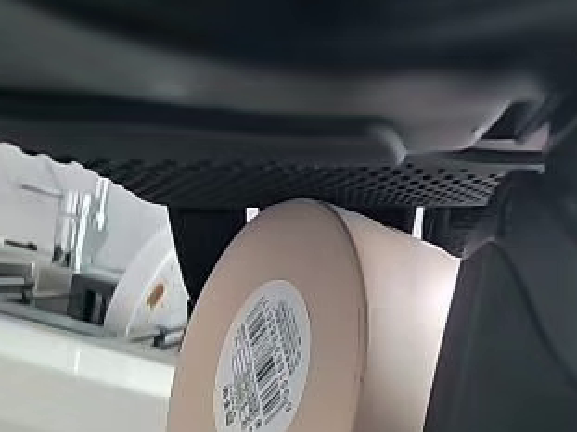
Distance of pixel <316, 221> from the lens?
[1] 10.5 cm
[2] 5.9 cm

[1]

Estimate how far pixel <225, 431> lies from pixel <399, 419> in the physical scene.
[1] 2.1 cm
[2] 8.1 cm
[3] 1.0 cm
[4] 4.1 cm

[4]

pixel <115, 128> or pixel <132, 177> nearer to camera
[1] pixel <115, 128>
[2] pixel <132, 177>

[1]

